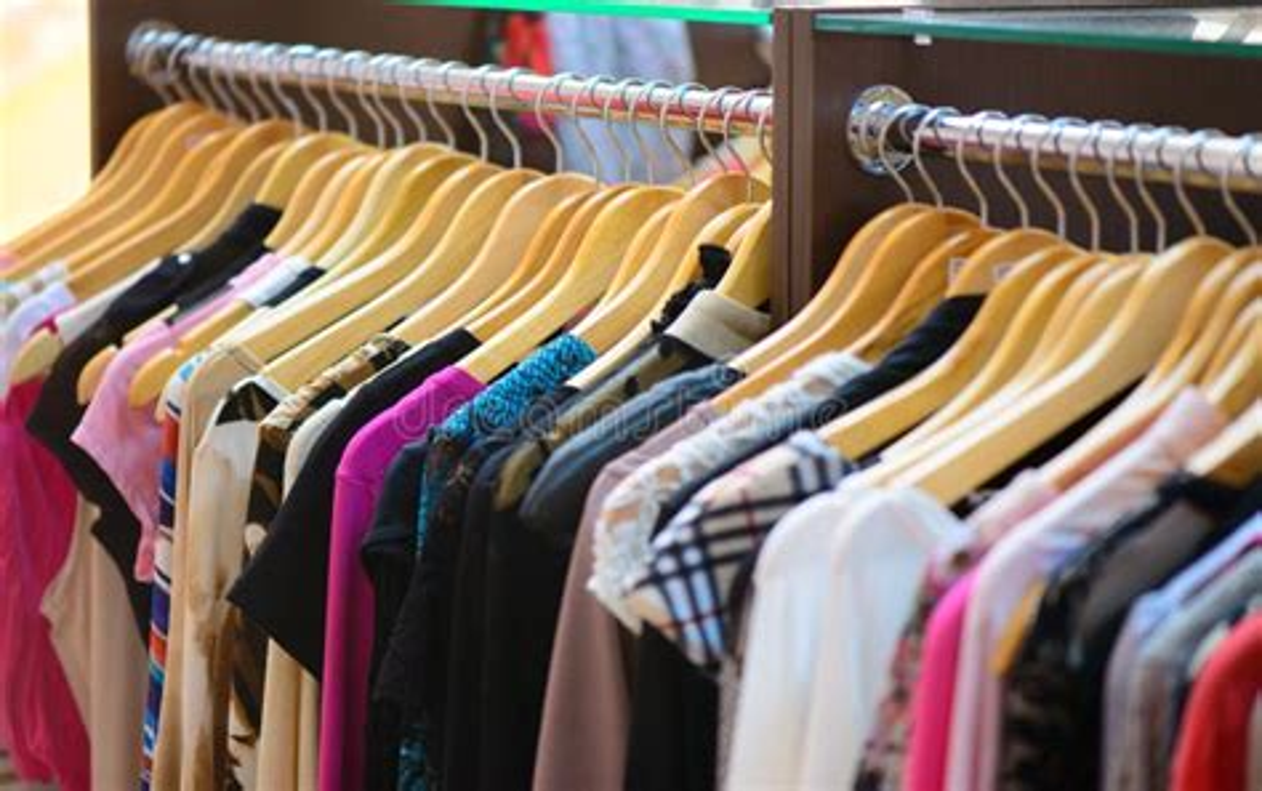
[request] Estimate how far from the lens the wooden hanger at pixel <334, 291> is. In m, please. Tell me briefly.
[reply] About 2.02 metres from the camera.
